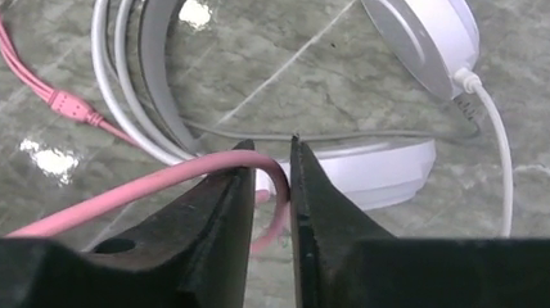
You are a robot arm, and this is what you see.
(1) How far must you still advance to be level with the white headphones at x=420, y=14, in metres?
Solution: 0.111m.
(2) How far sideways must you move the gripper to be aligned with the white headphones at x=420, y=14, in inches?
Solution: 2.8in right.
